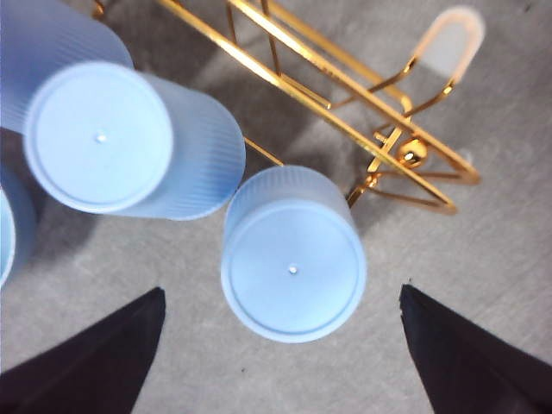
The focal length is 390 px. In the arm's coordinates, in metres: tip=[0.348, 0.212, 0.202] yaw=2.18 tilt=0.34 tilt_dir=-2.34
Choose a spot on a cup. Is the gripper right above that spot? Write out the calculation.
Cup: at (294, 263)
Going straight down, the gripper lands at: (289, 280)
Gap right in the picture ≈ 0.001 m
Gap up in the picture ≈ 0.007 m
Picture right, in the arm's axes = (cos(yaw), sin(yaw)) = (cos(2.18), sin(2.18)) = (-0.572, 0.820)
Picture up, in the arm's axes = (-sin(yaw), cos(yaw)) = (-0.820, -0.572)
Move = gap right · picture right + gap up · picture up = 0.001 · (-0.572, 0.820) + 0.007 · (-0.820, -0.572) = (-0.006, -0.003) m
Target = tip + move = (0.348, 0.212) + (-0.006, -0.003) = (0.342, 0.209) m
Distance to move = √((-0.006)² + (-0.003)²) = 0.007 m
Lined up (within 0.02 m)? 0.007 < 0.02, so yes
